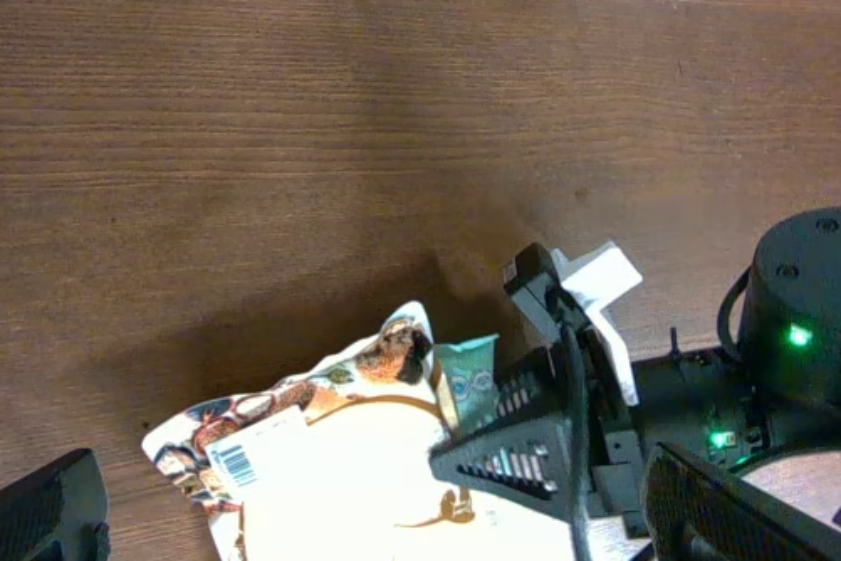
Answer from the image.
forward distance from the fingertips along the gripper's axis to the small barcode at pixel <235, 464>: 13.4 cm
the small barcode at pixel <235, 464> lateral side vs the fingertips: Left
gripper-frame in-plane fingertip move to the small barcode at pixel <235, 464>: 6.9 cm left, 12.7 cm down
